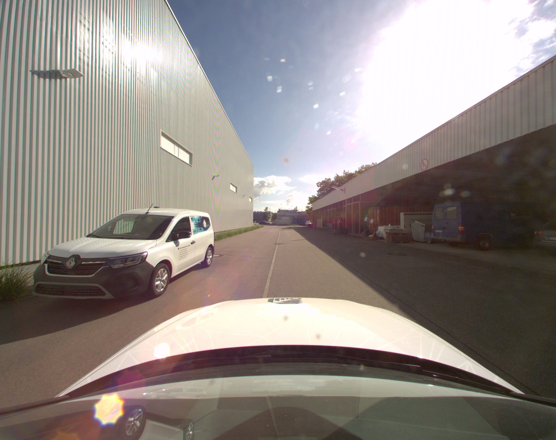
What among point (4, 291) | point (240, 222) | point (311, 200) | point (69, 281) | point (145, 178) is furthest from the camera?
point (311, 200)

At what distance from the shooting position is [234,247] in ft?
38.9

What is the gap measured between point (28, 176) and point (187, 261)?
5312mm

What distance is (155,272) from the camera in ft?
13.2

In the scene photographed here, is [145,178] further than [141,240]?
Yes

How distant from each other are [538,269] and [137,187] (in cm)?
1520

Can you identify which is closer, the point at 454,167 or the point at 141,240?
the point at 141,240

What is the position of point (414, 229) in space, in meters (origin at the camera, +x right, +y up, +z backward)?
(8.69, -0.67, -13.66)

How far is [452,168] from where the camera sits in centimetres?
1497

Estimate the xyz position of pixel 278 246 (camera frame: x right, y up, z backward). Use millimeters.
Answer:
(-207, -1729, -13151)

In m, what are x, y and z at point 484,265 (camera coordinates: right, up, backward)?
(6.31, -1.44, -6.47)

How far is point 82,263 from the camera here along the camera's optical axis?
10.8ft

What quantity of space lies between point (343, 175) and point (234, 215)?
4386 centimetres

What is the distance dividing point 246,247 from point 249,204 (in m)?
33.0

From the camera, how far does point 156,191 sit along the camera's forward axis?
11830 millimetres

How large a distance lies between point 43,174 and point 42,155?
54 cm

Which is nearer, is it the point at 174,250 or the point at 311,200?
the point at 174,250

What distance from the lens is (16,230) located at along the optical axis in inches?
222

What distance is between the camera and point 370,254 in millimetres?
8971

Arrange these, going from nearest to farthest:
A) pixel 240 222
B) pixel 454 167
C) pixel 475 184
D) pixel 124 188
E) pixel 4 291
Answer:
1. pixel 4 291
2. pixel 124 188
3. pixel 454 167
4. pixel 475 184
5. pixel 240 222

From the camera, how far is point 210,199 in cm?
2063

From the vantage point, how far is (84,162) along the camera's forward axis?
24.7ft

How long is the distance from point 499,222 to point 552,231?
2219 millimetres
